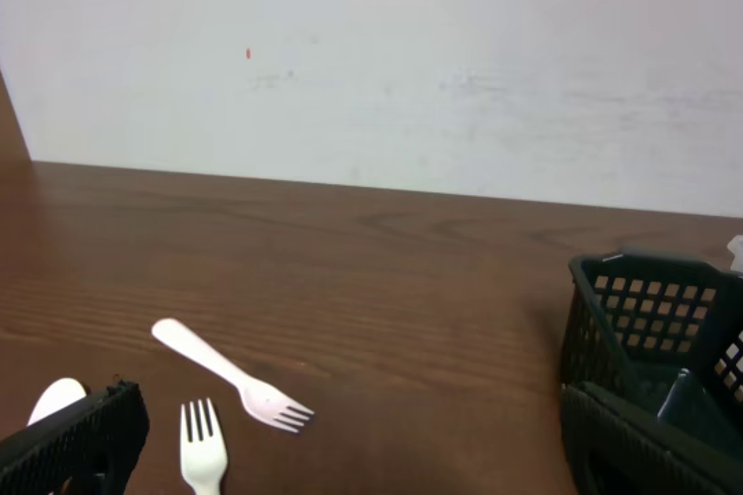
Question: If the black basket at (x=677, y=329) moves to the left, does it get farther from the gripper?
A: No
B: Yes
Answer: A

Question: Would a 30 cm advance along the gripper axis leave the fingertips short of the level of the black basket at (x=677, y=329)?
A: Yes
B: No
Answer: B

